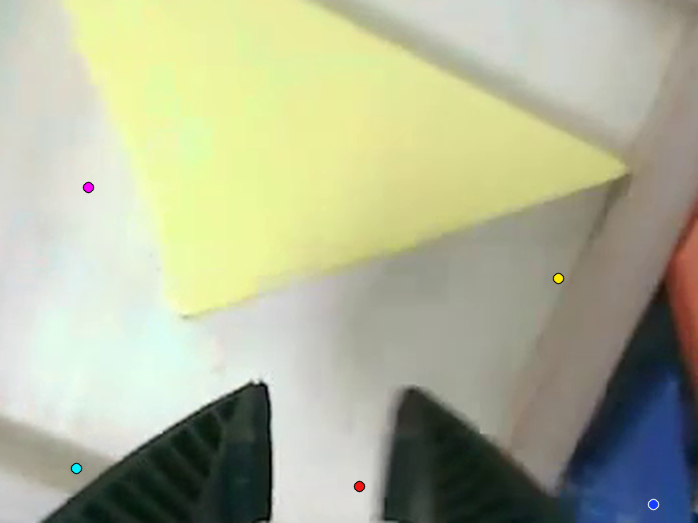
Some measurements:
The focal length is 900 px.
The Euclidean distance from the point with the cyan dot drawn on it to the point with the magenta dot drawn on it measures 47 millimetres.
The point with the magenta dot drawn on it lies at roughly 144 millimetres from the camera.
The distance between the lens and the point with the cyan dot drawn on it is 149 millimetres.
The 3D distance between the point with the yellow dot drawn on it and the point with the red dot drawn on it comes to 47 millimetres.
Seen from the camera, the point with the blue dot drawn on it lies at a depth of 145 millimetres.
